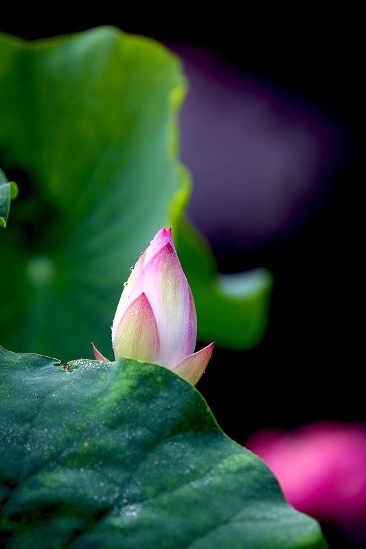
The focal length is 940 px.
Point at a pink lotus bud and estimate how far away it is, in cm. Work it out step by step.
Position in the image: (159, 313)
Edges: (151, 241), (169, 368)
Size in the image = sqrt((169 - 151)^2 + (368 - 241)^2) = 128 px
Real size: about 8.0 cm
Distance from the camera = focal length * real size / size in the image = 940 * 8.0 / 128 = 58.8 cm
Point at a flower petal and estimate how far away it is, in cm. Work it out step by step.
Position in the image: (170, 304)
Edges: (159, 250), (180, 360)
Size in the image = sqrt((180 - 159)^2 + (360 - 250)^2) = 112 px
Real size: about 6.9 cm
Distance from the camera = focal length * real size / size in the image = 940 * 6.9 / 112 = 57.9 cm
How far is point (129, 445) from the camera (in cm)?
50.9
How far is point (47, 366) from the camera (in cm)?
55.1
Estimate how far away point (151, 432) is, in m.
0.512
